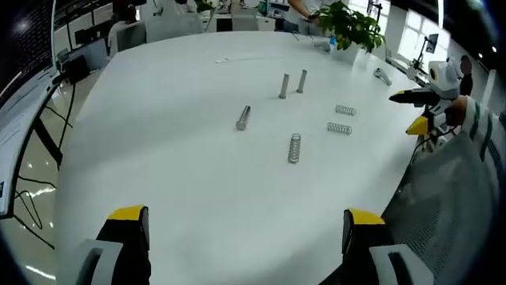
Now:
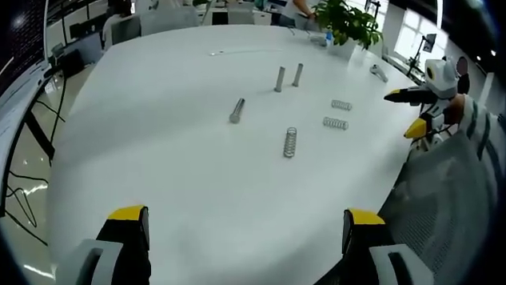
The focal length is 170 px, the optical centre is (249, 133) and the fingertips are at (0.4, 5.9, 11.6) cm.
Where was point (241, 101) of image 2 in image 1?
[246, 108]
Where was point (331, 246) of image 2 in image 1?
[333, 250]
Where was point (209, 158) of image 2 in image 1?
[215, 164]
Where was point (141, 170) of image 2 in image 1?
[146, 176]
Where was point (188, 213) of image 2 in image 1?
[191, 218]
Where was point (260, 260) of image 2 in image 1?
[261, 264]
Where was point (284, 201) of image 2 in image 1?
[288, 206]
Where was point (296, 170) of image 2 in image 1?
[301, 176]
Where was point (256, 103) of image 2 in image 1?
[261, 111]
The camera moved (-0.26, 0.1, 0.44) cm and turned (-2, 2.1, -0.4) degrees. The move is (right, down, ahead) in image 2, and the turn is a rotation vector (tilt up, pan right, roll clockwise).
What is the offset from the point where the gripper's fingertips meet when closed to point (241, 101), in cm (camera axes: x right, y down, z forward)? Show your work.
Same point in image 1: (246, 108)
Lens distortion: small
Without the rotation = (246, 108) rotated by (2, -2.1, 0.4) degrees = (240, 102)
Parallax in x = 240 - 241 = -1 px, too small to triangulate
Depth by eye ≈ 30.2 cm
Right of the camera ≈ -1.6 cm
Down from the camera ≈ -5.8 cm
From the fingertips = (right, down, depth) - fingertips = (-1.6, -5.8, 30.2) - (0.4, 5.9, 11.6) = (-2.0, -11.7, 18.6) cm
If I closed now, would that point be between the fingertips? no
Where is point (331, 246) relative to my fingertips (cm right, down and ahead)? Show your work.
Same point in image 1: (333, 250)
Lens distortion: too large to triangulate
Depth by eye ≈ 14.4 cm
Right of the camera ≈ 9.2 cm
Down from the camera ≈ 12.9 cm
From the fingertips = (right, down, depth) - fingertips = (9.2, 12.9, 14.4) - (0.4, 5.9, 11.6) = (8.8, 7.0, 2.8) cm
If I closed now, would that point be between the fingertips? no
